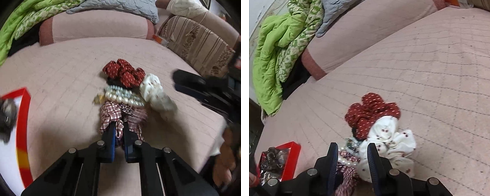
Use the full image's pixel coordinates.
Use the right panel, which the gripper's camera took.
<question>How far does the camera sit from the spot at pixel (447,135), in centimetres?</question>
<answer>15 centimetres</answer>
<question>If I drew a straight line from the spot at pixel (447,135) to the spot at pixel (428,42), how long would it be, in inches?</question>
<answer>10 inches</answer>
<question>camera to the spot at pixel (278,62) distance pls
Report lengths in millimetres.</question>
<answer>643 millimetres</answer>
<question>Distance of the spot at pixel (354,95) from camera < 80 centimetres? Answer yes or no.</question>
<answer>yes</answer>
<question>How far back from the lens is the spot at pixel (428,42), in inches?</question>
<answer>12 inches</answer>
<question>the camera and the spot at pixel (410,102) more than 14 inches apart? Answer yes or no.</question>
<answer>no</answer>
